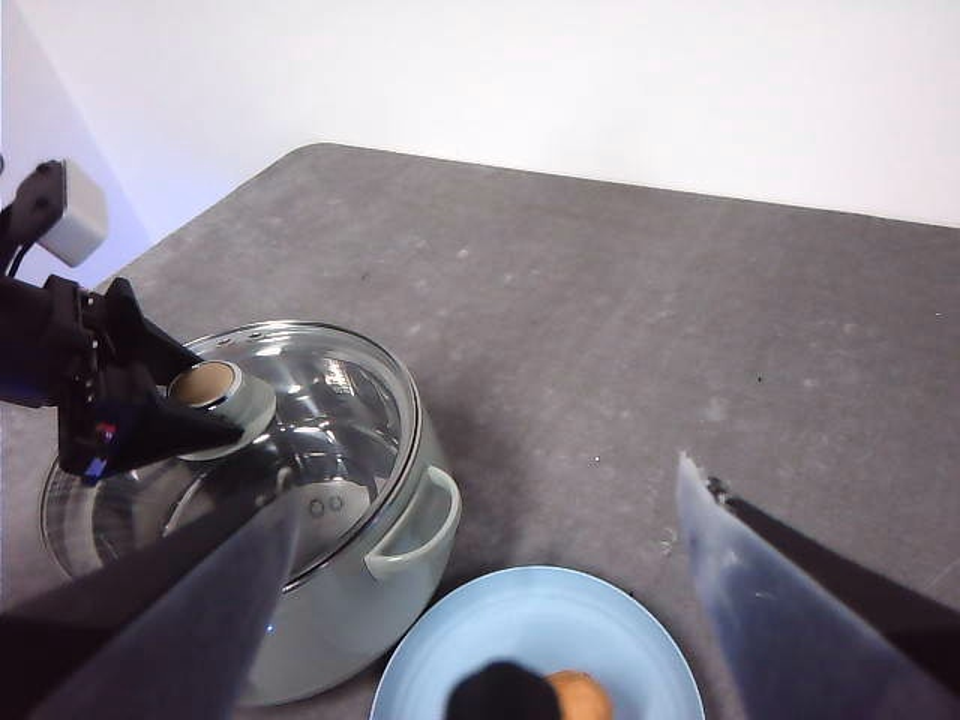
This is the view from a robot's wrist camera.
[INFO] left/right shift for the potato located at column 584, row 698: right: 5.1 cm
[INFO] fingertip move to the plate located at column 452, row 660: left: 2.6 cm, down: 27.9 cm, forward: 23.3 cm
[INFO] required lateral move for the lid located at column 347, row 407: left
[INFO] forward end effector travel left to the lid located at column 347, row 407: 38.0 cm
[INFO] lens-to-potato located at column 584, row 698 distance: 37.5 cm
